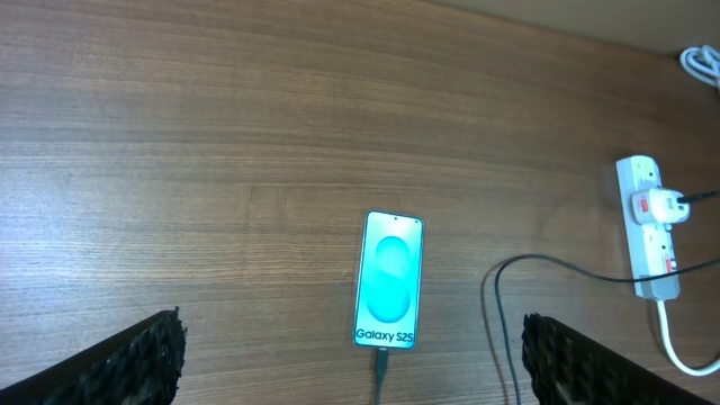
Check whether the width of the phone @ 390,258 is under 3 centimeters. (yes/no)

no

